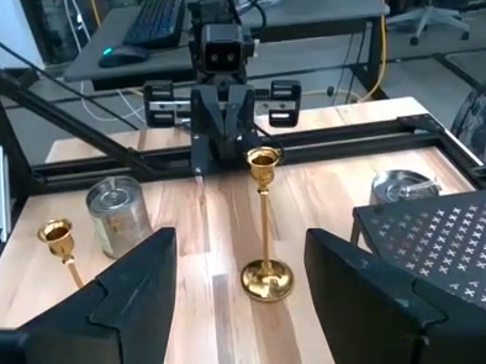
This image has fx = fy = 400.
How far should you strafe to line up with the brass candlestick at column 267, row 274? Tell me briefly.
Approximately 6.0 cm to the right.
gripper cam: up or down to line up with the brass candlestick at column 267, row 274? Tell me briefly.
Down, in the camera frame.
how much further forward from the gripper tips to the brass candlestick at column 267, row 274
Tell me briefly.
33.2 cm.
